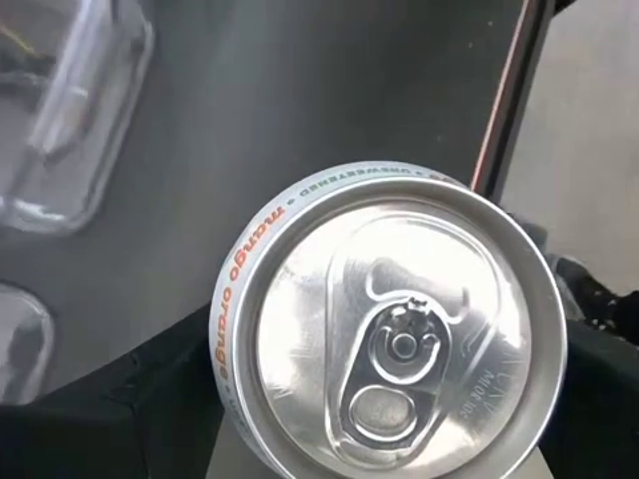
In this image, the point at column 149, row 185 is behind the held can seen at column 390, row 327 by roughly 6 inches.
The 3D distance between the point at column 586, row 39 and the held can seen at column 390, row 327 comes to 56 inches.
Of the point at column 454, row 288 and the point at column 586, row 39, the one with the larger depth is the point at column 586, row 39.
